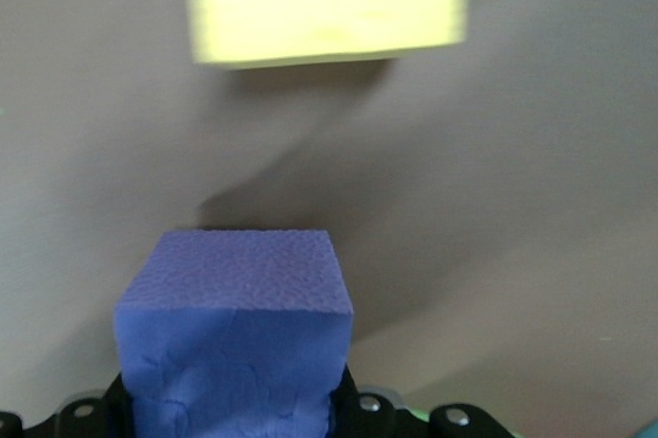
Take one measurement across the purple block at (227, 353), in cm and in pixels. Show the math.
Real span ≈ 5.6 cm
Endpoints: (119, 353), (346, 353)
Apparent span = 346 - 119 = 227 px
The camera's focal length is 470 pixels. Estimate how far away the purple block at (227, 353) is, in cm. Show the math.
Depth = focal length · real span / apparent span = 470 · 5.6 / 227 = 11.6 cm
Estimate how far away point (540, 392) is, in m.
0.19
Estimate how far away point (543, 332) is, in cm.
18.7
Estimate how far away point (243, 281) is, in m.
0.13
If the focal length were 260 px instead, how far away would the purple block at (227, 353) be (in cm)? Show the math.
Depth = focal length · real span / apparent span = 260 · 5.6 / 227 = 6.4 cm
